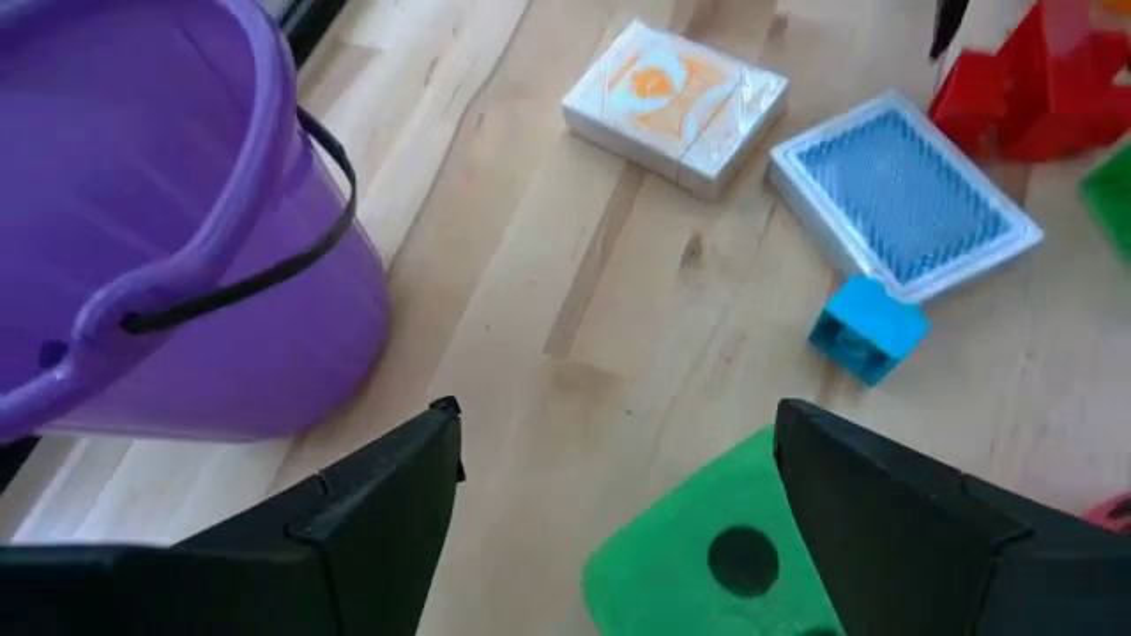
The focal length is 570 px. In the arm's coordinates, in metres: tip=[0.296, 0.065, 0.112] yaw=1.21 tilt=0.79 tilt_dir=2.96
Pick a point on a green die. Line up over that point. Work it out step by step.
Green die: at (718, 548)
Going straight down, the gripper lands at: (655, 502)
Gap right in the picture ≈ 0.019 m
Gap up in the picture ≈ -0.021 m
Picture right, in the arm's axes = (cos(yaw), sin(yaw)) = (cos(1.21), sin(1.21)) = (0.353, 0.936)
Picture up, in the arm's axes = (-sin(yaw), cos(yaw)) = (-0.936, 0.353)
Move = gap right × picture right + gap up × picture up = 0.019 × (0.353, 0.936) + (-0.021) × (-0.936, 0.353) = (0.026, 0.010) m
Target = tip + move = (0.296, 0.065) + (0.026, 0.010) = (0.322, 0.075) m
Length of the move = √(0.026² + 0.010²) = 0.028 m
Lined up before the move (within 0.02 m)? 0.028 ≥ 0.02, so no
